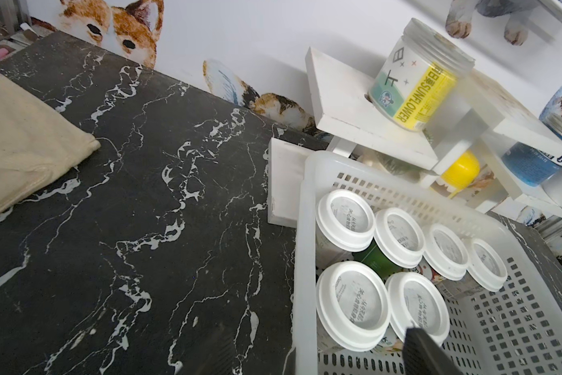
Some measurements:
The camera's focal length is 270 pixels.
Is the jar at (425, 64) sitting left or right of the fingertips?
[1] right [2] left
1

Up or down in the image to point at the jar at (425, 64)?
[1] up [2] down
1

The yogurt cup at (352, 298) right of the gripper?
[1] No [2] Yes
2

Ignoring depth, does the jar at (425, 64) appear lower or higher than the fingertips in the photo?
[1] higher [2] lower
1

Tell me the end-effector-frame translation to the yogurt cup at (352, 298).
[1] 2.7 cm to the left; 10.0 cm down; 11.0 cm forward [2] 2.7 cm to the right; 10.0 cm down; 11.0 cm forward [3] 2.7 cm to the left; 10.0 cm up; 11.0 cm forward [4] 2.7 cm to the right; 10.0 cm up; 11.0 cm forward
2

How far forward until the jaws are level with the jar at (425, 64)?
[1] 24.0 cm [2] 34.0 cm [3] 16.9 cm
1

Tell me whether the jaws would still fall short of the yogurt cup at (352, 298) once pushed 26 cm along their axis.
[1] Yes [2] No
2

